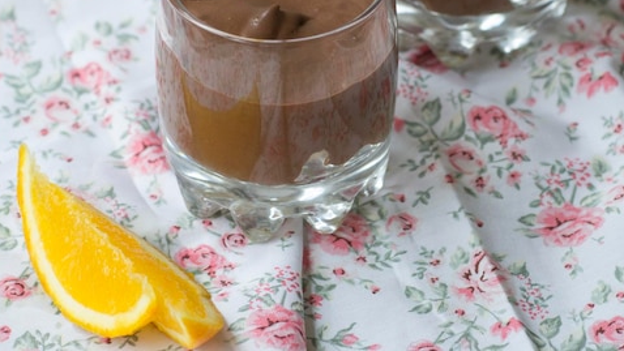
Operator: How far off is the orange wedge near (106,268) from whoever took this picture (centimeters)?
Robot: 59 cm
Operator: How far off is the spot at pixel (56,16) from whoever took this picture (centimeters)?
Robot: 71 cm
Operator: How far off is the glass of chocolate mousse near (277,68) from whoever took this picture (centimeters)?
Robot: 57 cm
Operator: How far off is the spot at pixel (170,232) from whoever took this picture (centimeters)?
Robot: 63 cm
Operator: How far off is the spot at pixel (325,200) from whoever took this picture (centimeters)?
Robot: 61 cm
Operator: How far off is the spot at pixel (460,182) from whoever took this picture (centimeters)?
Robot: 65 cm
